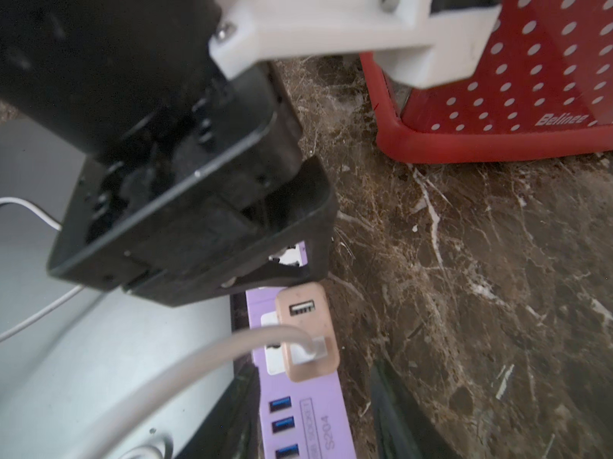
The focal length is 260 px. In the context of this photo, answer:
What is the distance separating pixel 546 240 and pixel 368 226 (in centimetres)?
15.4

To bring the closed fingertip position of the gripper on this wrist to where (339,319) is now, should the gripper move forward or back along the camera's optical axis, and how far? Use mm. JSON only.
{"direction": "forward", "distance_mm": 101}

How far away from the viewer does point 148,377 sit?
0.172 m

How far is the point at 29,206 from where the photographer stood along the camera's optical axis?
0.221 metres

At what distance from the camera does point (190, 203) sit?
0.180 ft

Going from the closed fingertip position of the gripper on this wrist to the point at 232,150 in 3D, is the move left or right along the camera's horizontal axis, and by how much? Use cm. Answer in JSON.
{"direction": "left", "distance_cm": 1.8}

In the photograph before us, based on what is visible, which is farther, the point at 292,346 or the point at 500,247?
the point at 500,247

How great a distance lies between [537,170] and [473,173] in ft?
0.211

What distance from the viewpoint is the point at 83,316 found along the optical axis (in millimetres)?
188

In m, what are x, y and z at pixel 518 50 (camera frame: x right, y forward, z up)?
(0.129, 0.151, 0.101)

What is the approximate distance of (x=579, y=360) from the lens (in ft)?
0.598

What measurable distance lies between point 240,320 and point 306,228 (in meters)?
0.147

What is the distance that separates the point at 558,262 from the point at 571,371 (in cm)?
7.8

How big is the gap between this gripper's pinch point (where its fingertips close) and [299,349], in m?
0.024

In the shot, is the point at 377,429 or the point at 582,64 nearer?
the point at 377,429

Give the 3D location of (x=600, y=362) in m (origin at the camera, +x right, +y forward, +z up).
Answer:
(0.215, 0.181, -0.091)

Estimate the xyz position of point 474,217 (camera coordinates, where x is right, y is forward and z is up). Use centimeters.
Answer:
(15.1, 22.6, 1.0)

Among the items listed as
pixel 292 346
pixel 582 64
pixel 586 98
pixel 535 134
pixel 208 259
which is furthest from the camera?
pixel 535 134

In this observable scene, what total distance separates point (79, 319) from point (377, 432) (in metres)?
0.209

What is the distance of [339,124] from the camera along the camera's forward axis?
269 mm

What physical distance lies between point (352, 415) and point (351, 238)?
0.120 meters

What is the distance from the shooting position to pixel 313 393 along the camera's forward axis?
0.498 feet

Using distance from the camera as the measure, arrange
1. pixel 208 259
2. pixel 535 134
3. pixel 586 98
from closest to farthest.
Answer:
pixel 208 259 → pixel 586 98 → pixel 535 134

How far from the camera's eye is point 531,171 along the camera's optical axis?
0.799 feet

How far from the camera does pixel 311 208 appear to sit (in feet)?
0.235

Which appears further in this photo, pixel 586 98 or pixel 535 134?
pixel 535 134

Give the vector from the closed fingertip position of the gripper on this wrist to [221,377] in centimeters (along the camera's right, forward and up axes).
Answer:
(-5.9, 7.6, -4.1)
